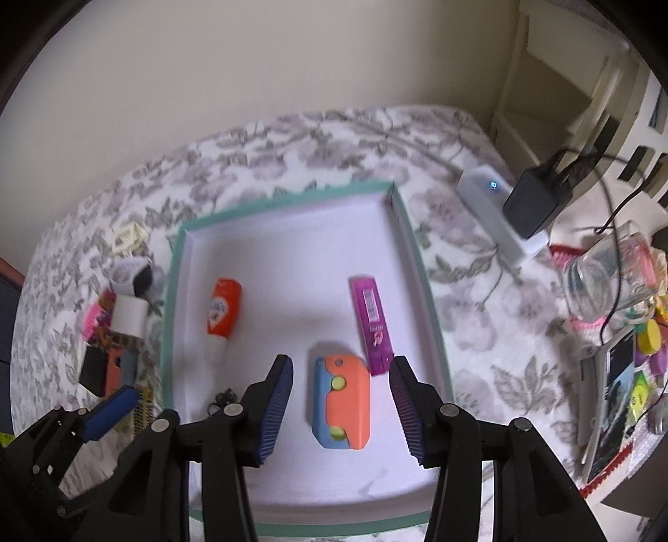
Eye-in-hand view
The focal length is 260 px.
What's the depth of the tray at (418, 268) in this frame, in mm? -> 204 millimeters.
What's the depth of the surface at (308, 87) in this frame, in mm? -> 312 millimeters.
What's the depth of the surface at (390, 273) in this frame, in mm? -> 224 millimeters.
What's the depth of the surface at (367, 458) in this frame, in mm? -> 170 millimeters.
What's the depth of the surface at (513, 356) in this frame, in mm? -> 188 millimeters.
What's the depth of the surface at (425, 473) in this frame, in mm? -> 160 millimeters.
